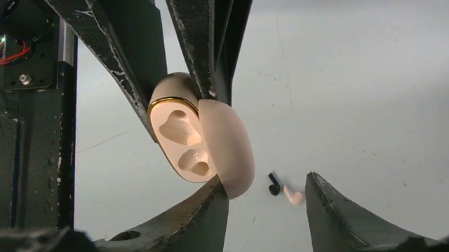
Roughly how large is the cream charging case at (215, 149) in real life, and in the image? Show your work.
Actual size ≈ 5.3 cm
Endpoints: (151, 100), (253, 178)
Size in pixels = √((253 - 151)² + (178 - 100)²) = 128 px
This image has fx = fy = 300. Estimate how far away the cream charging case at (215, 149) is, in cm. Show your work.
Distance from the camera = focal length × actual size / size in pixels = 300 × 5.3 / 128 = 12.4 cm
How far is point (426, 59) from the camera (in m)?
0.448
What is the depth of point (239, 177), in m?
0.129
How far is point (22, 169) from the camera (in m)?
0.412
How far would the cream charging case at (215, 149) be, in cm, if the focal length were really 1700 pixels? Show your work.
Distance from the camera = focal length × actual size / size in pixels = 1700 × 5.3 / 128 = 70.4 cm
